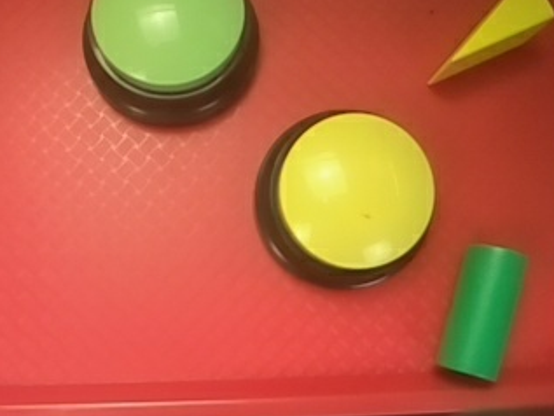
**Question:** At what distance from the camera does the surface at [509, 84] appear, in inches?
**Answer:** 12.8

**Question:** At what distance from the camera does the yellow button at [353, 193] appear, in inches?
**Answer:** 10.5

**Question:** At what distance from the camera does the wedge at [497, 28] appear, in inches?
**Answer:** 11.8

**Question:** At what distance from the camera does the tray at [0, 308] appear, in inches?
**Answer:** 10.6

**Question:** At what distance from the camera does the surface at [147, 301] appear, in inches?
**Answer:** 11.0

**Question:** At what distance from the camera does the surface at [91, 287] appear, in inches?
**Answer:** 10.9

